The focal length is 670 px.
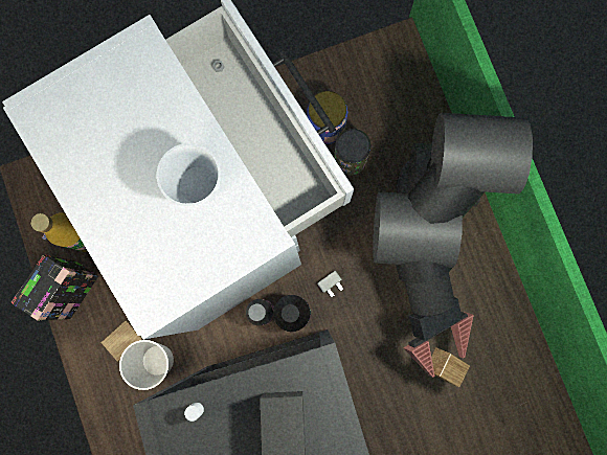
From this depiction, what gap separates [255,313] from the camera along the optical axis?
117.6cm

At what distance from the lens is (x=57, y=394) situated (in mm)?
2225

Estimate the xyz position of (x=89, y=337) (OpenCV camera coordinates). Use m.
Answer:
(-0.422, 0.217, 1.325)

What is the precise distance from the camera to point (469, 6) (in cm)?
236.3

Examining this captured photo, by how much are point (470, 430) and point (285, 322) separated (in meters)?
0.444

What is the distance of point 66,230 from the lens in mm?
1185

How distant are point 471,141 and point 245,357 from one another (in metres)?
0.643

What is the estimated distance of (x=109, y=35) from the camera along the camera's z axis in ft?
7.789

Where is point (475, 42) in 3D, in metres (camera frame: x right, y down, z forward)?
(0.292, -0.314, 1.126)

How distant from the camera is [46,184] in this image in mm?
1364

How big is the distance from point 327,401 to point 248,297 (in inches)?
21.87

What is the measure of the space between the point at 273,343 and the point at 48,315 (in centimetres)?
42.0

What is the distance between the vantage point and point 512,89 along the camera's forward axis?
2.323m

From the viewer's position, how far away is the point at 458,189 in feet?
3.037

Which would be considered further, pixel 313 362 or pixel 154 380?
pixel 154 380

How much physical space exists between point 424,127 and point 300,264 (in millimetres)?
379

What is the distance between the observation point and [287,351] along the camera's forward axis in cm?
104.4

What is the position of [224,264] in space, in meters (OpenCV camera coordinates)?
(-0.108, 0.050, 0.915)

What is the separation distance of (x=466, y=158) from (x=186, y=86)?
402mm
